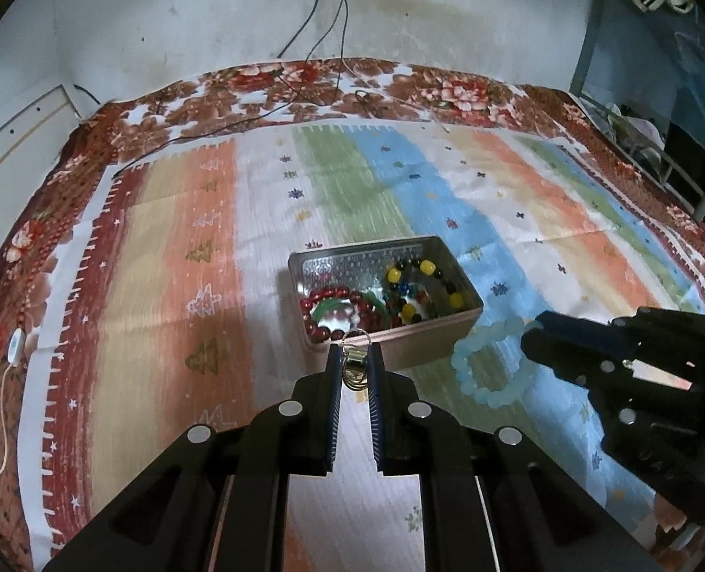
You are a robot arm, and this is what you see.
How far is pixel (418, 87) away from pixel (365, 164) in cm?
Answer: About 51.8 centimetres.
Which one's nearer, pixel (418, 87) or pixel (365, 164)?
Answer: Pixel (365, 164).
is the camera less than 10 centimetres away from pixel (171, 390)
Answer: No.
